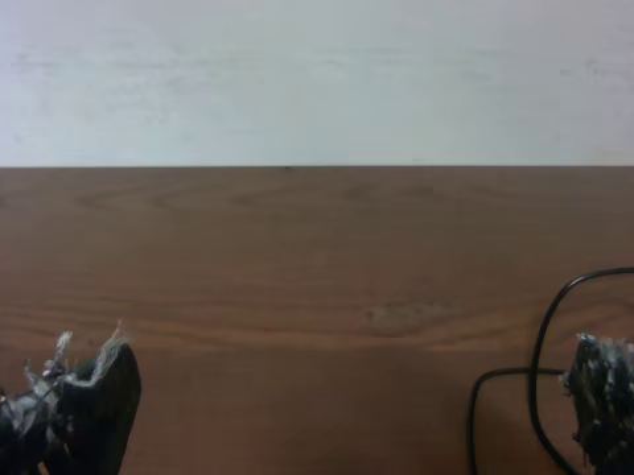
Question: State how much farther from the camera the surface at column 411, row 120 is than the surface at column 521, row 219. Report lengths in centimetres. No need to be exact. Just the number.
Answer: 9

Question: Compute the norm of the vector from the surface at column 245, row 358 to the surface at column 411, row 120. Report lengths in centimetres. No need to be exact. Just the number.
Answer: 38

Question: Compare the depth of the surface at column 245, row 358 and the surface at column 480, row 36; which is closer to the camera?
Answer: surface at column 245, row 358

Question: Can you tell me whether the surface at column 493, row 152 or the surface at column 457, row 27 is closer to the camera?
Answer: surface at column 457, row 27

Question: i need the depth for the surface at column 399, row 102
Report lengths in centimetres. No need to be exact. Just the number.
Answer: 54

